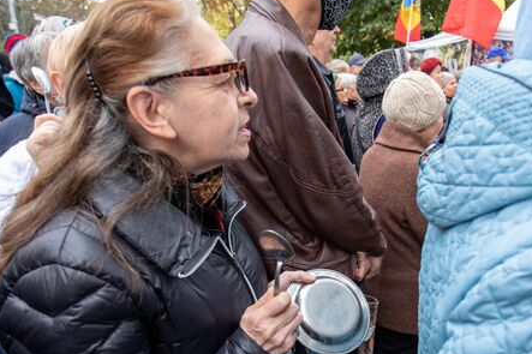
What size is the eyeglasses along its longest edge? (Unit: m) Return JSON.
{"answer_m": 0.160}

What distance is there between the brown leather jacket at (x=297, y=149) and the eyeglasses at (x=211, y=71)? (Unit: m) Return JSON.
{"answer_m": 0.375}

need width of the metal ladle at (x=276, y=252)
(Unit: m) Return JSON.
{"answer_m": 0.047}

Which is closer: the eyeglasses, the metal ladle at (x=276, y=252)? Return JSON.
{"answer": "eyeglasses"}

